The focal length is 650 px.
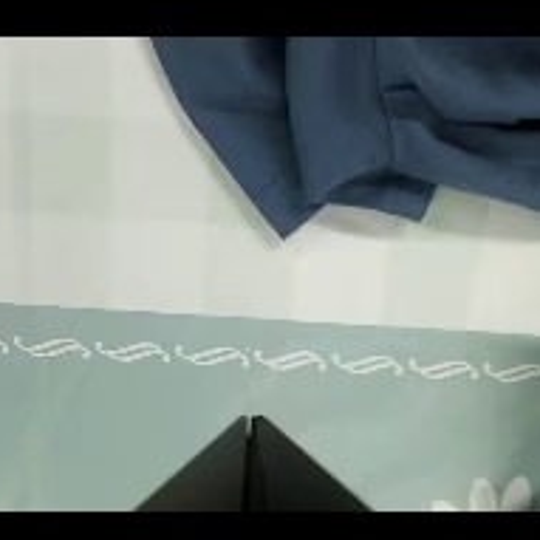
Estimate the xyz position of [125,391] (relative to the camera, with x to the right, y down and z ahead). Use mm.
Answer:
(-68, 58, 301)

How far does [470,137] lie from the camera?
0.896 feet

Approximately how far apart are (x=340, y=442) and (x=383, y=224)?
11.0 cm

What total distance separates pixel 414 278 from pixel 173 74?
5.43 inches

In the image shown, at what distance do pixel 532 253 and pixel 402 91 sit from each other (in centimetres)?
9.7

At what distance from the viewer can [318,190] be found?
0.27m

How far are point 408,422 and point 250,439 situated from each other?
164 millimetres

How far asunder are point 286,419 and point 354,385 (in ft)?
0.12

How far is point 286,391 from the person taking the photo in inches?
12.20

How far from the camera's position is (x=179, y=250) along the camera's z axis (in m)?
0.28

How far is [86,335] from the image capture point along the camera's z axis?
0.29m

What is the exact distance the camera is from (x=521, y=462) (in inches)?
12.69

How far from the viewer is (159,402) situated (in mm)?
304

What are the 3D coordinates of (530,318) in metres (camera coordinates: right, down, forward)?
(0.122, 0.023, 0.309)

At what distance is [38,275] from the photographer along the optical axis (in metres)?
0.28

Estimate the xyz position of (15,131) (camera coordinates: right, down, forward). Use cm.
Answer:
(-10.5, -5.7, 26.7)

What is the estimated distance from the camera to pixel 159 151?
27.4 centimetres

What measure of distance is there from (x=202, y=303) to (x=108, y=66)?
10.7 centimetres
